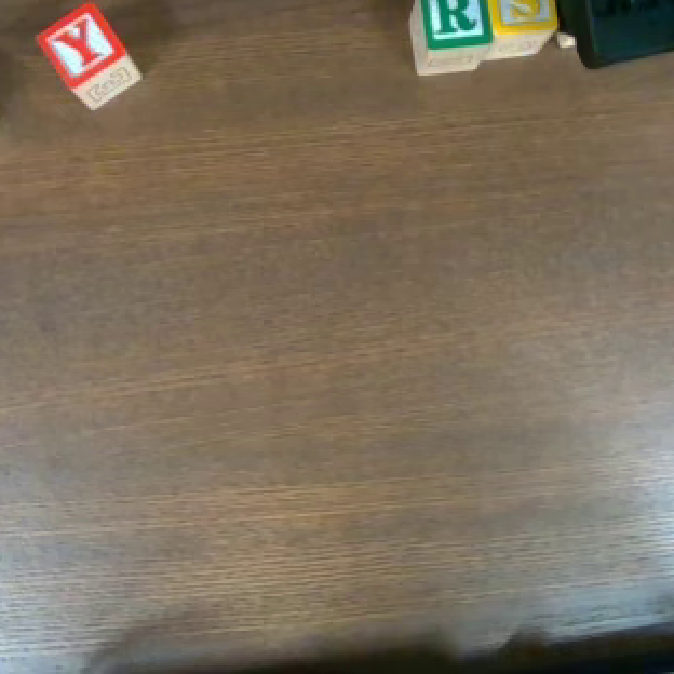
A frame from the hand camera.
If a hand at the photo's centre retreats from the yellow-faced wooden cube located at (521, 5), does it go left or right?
left

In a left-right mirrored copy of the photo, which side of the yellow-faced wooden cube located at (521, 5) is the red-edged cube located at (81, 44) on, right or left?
right

